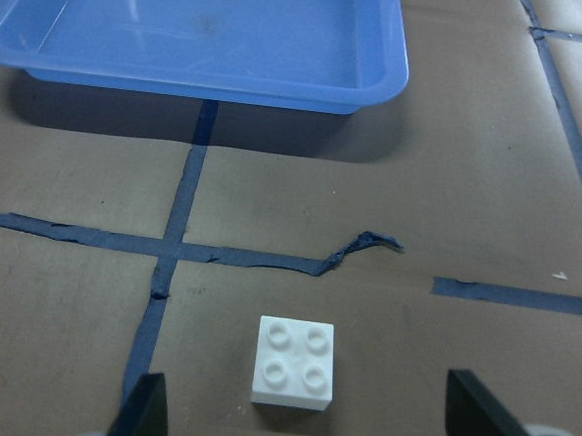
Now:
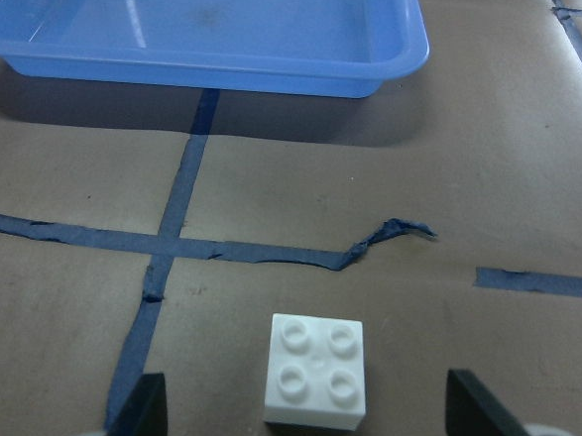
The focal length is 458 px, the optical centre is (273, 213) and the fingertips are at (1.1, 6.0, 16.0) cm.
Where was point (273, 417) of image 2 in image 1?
[258, 399]
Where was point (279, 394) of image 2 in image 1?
[264, 383]
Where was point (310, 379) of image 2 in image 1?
[289, 371]
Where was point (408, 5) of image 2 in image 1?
[393, 29]
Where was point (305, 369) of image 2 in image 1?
[286, 362]
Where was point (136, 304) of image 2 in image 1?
[145, 300]
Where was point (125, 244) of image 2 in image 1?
[135, 246]
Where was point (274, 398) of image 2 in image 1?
[260, 386]
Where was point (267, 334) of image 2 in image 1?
[255, 330]
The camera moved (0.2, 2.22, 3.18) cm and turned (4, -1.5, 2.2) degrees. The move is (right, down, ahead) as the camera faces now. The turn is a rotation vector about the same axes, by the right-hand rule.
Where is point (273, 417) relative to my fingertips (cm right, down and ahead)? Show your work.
Match in image 1: (258, 399)
Lens distortion: small
With the camera's turn undone = (258, 399) rotated by (-4, 1.5, -2.2) degrees = (278, 438)
Shift in y = 438 - 417 = 21 px
Pixels from centre = 438 - 213 = 225 px
Depth = (focal length × move down - pixels from centre × move ahead) / shift = (458 × 2.22 - 225 × 3.18) / 21 = (1016.76 - 715.5) / 21 = 301.26 / 21 = 14.3 cm
Right of the camera = (x - centre x) × depth / focal length = (273 - 273) × 14.3 / 458 = 0.0 cm
Down from the camera = (y - centre y) × depth / focal length = (417 - 213) × 14.3 / 458 = 6.4 cm
Offset = (right, down, depth) - fingertips = (0.0, 6.4, 14.3) - (1.1, 6.0, 16.0) = (-1.1, 0.4, -1.7) cm
Would closing now pinch that exact spot? yes
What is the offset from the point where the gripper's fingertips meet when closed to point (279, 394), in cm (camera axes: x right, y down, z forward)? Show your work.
Match in image 1: (264, 383)
Lens distortion: small
With the camera's turn undone = (264, 383) rotated by (-4, 1.5, -2.2) degrees = (283, 420)
Shift in y = 420 - 394 = 26 px
Pixels from centre = 420 - 213 = 207 px
Depth = (focal length × move down - pixels from centre × move ahead) / shift = (458 × 2.22 - 207 × 3.18) / 26 = (1016.76 - 658.26) / 26 = 358.5 / 26 = 13.8 cm
Right of the camera = (x - centre x) × depth / focal length = (279 - 273) × 13.8 / 458 = 0.2 cm
Down from the camera = (y - centre y) × depth / focal length = (394 - 213) × 13.8 / 458 = 5.5 cm
Offset = (right, down, depth) - fingertips = (0.2, 5.5, 13.8) - (1.1, 6.0, 16.0) = (-0.9, -0.5, -2.2) cm
Would closing now pinch that exact spot? yes
